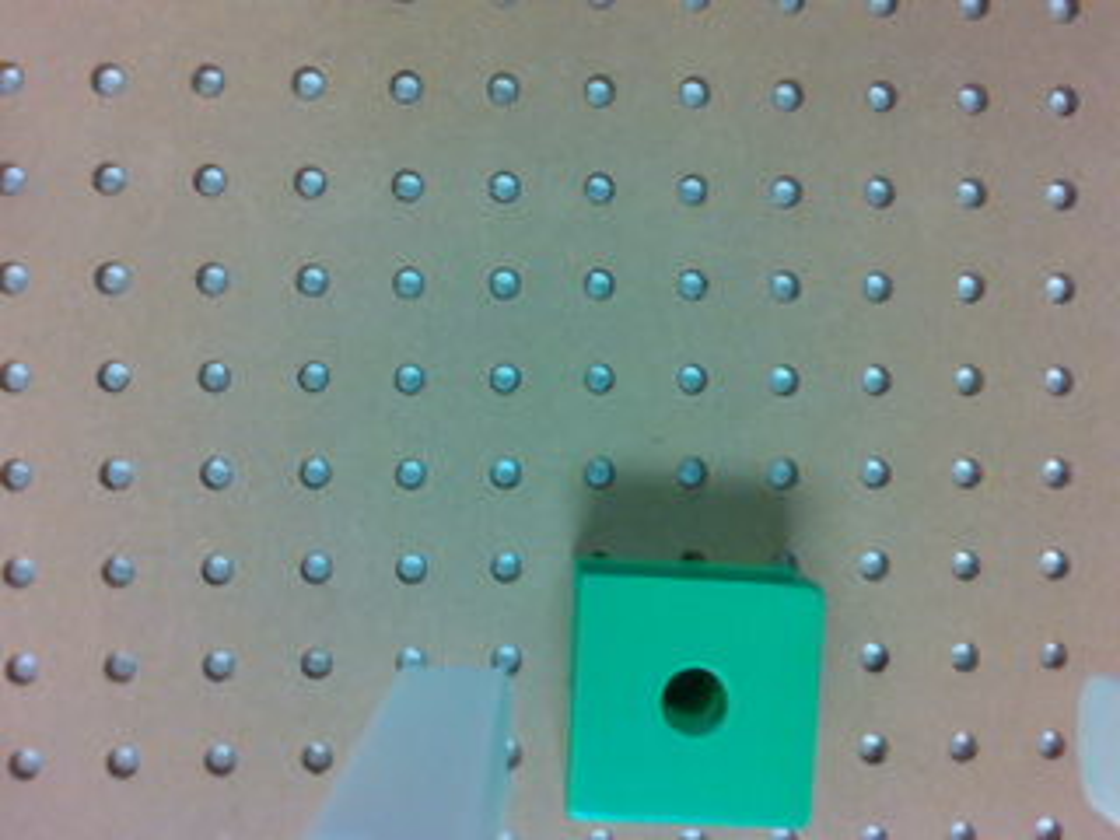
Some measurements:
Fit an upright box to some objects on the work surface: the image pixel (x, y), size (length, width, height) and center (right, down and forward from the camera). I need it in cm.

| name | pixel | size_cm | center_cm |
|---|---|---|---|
| green block | [694, 687] | [6.0, 5.9, 3.2] | [3.1, 6.5, 27.2] |

